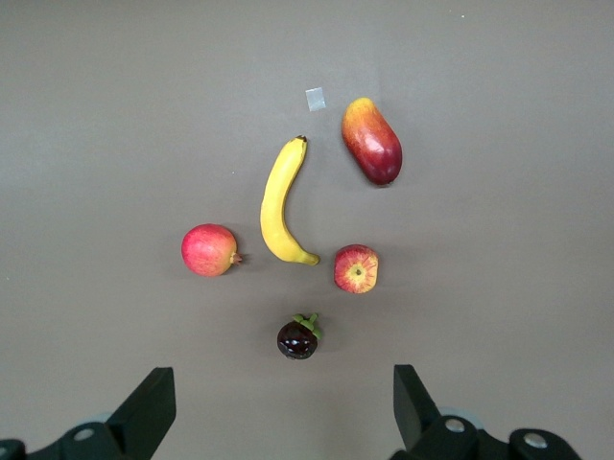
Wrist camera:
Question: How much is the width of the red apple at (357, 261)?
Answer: approx. 6 cm

